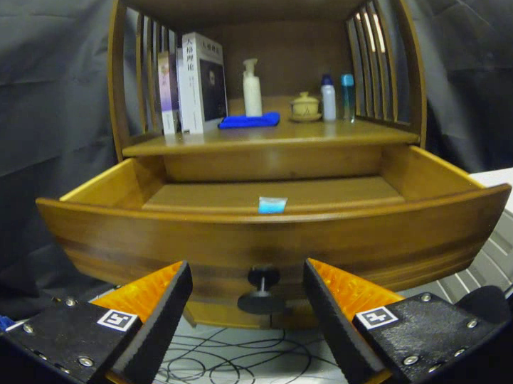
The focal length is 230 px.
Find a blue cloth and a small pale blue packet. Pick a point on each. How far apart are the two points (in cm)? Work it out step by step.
Blue cloth: pixel (250, 120), depth ≈ 53.7 cm
Small pale blue packet: pixel (272, 205), depth ≈ 36.8 cm
Gap in the image plane ≈ 19.7 cm
Depth gap = 53.7 - 36.8 = 16.9 cm
Straight-line distance = √(gap in the image plane² + depth gap²) = √(19.7² + 16.9²) = 26.0 cm
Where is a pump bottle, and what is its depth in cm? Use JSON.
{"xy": [252, 88], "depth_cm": 55.0}
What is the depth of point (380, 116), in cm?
46.8
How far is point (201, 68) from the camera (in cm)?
47.4
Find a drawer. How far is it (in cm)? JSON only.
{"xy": [274, 242], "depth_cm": 16.2}
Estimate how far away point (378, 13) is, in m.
0.322
